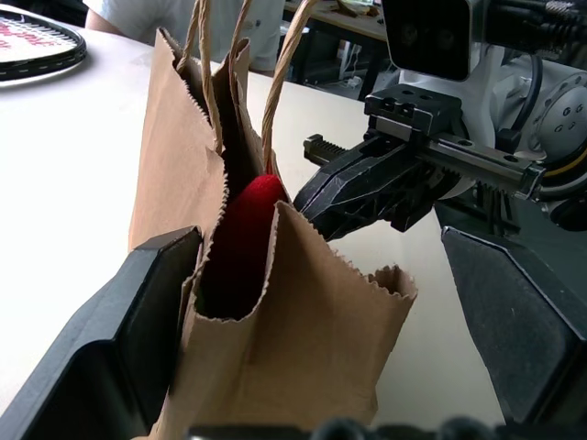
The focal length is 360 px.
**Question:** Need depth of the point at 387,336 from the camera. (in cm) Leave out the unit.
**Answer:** 7.8

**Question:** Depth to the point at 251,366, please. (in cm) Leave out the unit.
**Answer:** 8.8

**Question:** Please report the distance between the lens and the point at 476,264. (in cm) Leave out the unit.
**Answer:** 8.6

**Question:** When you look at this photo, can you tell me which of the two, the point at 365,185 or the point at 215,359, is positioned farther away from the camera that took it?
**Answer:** point at 365,185

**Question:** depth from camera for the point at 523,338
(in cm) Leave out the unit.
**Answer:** 6.8

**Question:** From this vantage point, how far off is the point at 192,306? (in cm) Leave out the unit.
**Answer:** 7.1

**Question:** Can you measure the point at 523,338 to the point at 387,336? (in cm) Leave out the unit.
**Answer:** 2.5

